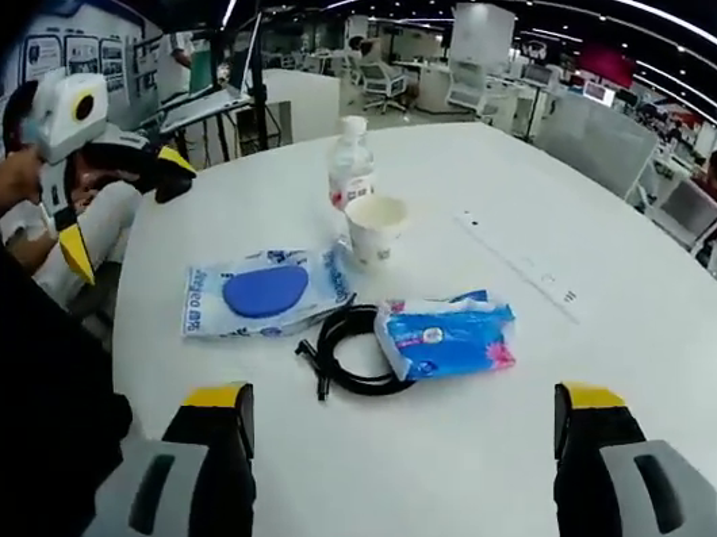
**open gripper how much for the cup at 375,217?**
Around 6.7 centimetres.

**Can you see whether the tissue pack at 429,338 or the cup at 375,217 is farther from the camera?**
The cup.

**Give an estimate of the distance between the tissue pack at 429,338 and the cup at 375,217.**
Around 16.0 centimetres.

